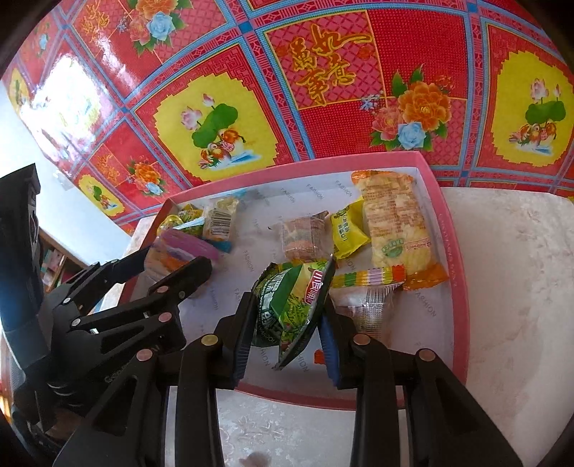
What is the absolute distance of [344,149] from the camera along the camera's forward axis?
16.5 cm

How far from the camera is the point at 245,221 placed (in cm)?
21.1

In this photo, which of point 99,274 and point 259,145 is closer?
point 99,274

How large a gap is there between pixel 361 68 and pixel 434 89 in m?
0.05

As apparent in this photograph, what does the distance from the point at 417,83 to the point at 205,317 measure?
0.24 metres

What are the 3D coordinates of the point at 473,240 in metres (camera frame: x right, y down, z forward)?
(0.141, -0.001, 0.122)

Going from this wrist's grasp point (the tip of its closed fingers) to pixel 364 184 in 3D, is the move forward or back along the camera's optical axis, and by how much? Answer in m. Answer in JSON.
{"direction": "forward", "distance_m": 0.031}

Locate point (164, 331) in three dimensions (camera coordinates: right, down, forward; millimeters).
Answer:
(-57, 42, 86)

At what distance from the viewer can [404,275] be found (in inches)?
4.33

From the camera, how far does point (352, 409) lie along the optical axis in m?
0.08

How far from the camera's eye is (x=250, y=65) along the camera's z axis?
4.54 inches

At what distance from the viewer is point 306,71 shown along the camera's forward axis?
11.5 cm

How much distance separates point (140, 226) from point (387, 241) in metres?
0.35

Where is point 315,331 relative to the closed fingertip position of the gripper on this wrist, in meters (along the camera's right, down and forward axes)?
(0.018, 0.021, 0.003)

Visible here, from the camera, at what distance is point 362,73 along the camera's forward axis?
0.350 ft

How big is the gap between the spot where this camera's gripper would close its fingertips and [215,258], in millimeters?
78

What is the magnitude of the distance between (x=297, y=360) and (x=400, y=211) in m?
0.12

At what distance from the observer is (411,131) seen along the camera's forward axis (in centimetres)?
13.2

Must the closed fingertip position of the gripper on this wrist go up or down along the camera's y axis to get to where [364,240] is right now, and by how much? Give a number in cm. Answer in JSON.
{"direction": "up", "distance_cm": 3.7}

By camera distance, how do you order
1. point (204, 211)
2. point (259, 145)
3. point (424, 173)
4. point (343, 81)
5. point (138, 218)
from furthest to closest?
point (138, 218)
point (204, 211)
point (259, 145)
point (424, 173)
point (343, 81)

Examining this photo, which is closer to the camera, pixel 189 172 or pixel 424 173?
pixel 424 173

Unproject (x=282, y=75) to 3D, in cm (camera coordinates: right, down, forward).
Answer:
(-0.3, -11.3, 12.0)

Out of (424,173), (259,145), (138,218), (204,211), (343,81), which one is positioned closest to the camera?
(343,81)

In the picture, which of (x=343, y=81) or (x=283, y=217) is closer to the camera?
(x=343, y=81)

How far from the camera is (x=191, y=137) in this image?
17.8 centimetres

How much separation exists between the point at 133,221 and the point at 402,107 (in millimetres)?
439

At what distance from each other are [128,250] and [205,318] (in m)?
0.22
